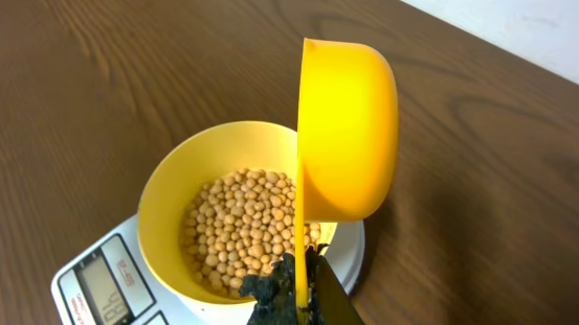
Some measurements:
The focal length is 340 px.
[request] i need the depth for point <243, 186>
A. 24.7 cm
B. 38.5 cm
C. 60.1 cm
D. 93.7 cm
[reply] A
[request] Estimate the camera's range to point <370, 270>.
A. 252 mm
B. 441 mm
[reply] A
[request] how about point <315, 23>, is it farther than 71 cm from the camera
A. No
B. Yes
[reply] A
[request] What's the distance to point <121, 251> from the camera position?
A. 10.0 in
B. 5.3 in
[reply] A
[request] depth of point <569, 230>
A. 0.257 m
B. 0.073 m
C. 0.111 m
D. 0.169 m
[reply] A
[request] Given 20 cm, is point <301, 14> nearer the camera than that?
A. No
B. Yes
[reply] A
